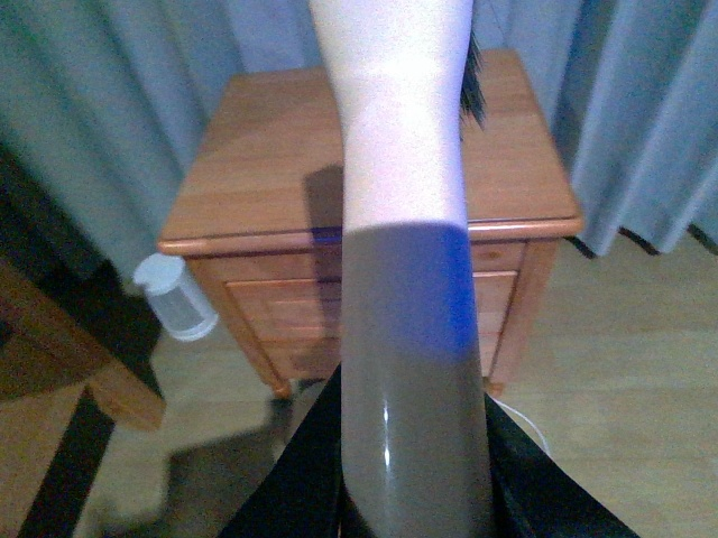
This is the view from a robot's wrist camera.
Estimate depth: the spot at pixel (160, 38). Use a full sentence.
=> Looking through the camera, the spot at pixel (160, 38) is about 66.3 centimeters away.
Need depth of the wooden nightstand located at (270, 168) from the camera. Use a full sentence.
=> From the look of it, the wooden nightstand located at (270, 168) is 54.1 centimeters from the camera.
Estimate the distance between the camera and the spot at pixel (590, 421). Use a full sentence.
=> The spot at pixel (590, 421) is at a depth of 69.4 centimeters.
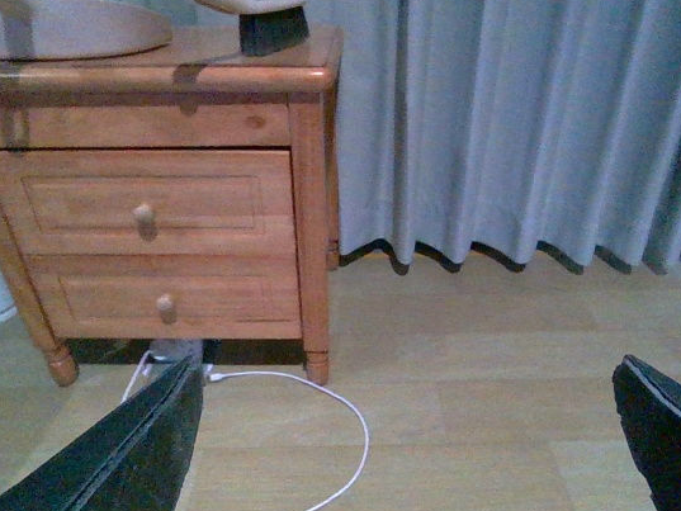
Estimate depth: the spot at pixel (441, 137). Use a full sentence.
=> Looking through the camera, the spot at pixel (441, 137) is about 107.4 centimeters away.
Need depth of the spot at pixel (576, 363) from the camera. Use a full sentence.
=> From the look of it, the spot at pixel (576, 363) is 87.7 centimeters from the camera.
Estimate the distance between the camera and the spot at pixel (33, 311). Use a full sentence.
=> The spot at pixel (33, 311) is at a depth of 74.1 centimeters.
